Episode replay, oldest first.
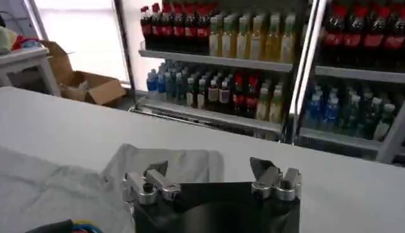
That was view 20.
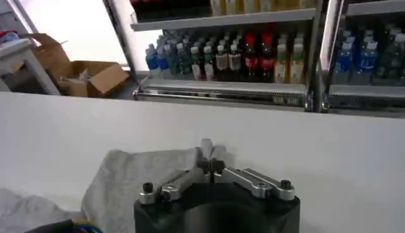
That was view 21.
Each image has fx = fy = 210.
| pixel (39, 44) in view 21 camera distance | 212.3cm |
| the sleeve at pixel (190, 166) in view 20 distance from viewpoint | 33.0cm |
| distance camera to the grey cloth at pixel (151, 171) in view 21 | 23.1cm |
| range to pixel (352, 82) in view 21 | 90.1cm |
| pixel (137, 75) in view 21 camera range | 122.3cm |
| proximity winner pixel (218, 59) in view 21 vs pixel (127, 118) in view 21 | Pixel (127, 118) in view 21 |
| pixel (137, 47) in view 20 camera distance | 203.0cm |
